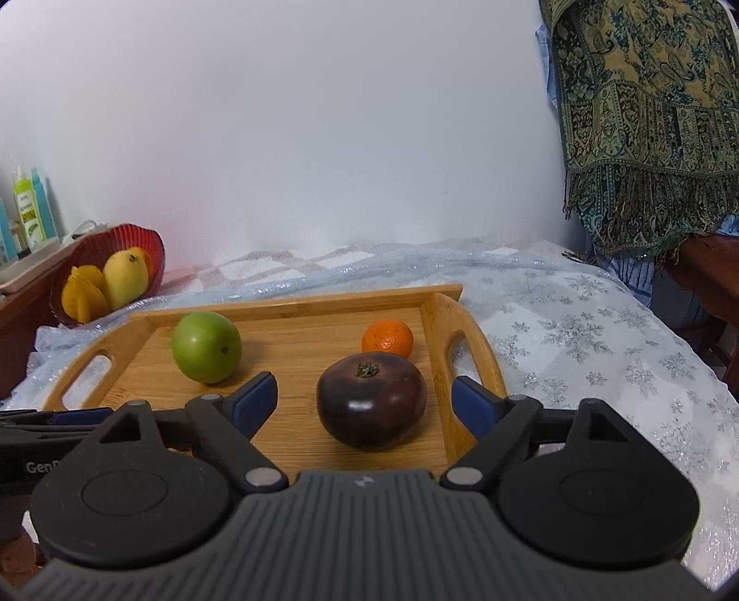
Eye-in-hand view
1. Depth estimate for the dark purple round fruit located at column 371, row 400, please. Round it. Tell me briefly.
Roughly 7 inches.
2. Which object lies further away from the lens, the mango located at column 126, row 278 or the wooden tray located at column 296, row 333? Answer in a sentence.
My answer is the mango.
3. How far apart, point to point, are the pale snowflake-patterned cloth located at column 578, row 333 and the starfruit located at column 86, row 294? Round it. Answer in a sentence.
That's roughly 23 inches.
4. Need the camera-distance difference: the point at column 300, row 276 minus the pale snowflake-patterned cloth located at column 578, row 333. Round it. Answer in a sentence.
It's 7 inches farther away.
5. Of the two, the point at column 98, row 107 and the starfruit located at column 86, row 294, which is closest to the camera? Answer in a sentence.
The starfruit located at column 86, row 294 is the nearer one.
